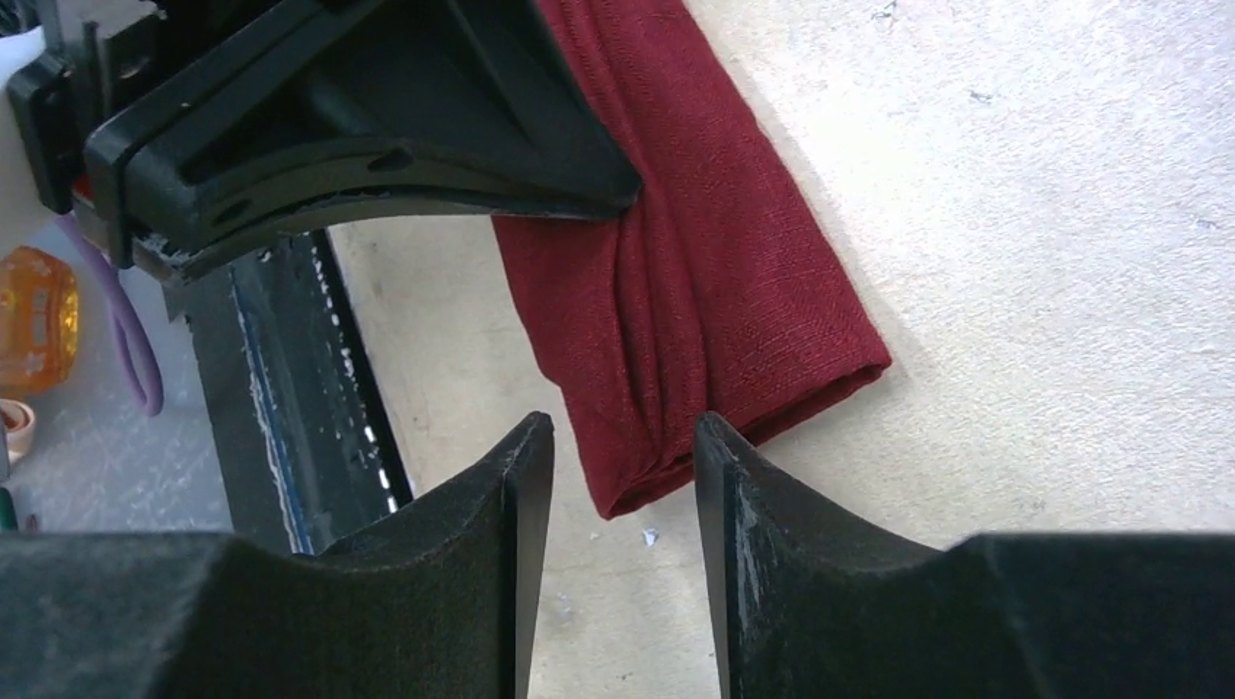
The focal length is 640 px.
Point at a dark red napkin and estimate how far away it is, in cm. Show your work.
Position in the image: (692, 313)
Edge pixels: (512, 296), (775, 154)
Apparent size = √((775 − 512)² + (296 − 154)²) = 299 px
Physical size ≈ 9.0 cm
Distance from the camera = focal length × physical size ÷ apparent size = 640 × 9.0 ÷ 299 = 19.3 cm
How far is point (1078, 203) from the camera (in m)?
0.145
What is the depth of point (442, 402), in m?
0.251
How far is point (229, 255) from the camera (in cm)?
14.0
